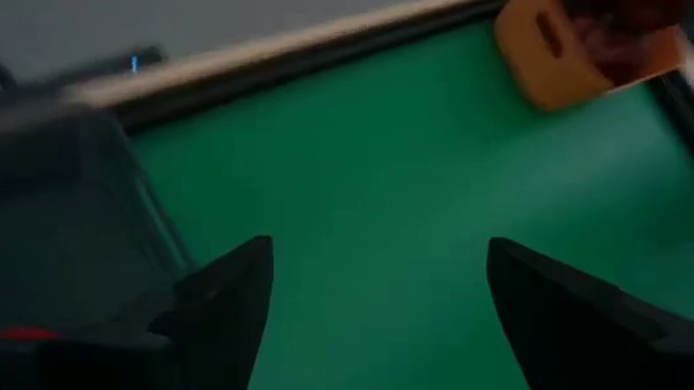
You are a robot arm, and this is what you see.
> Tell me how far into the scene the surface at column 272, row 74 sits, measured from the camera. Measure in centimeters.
About 32 centimeters from the camera.
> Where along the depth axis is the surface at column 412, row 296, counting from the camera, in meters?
Depth: 0.33 meters.
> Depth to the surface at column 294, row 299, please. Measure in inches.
I'd say 12 inches.
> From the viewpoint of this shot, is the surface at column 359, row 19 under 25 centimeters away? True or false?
False.
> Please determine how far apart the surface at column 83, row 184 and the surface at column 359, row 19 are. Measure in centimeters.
26 centimeters
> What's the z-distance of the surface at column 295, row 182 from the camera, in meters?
Close to 0.32 meters.
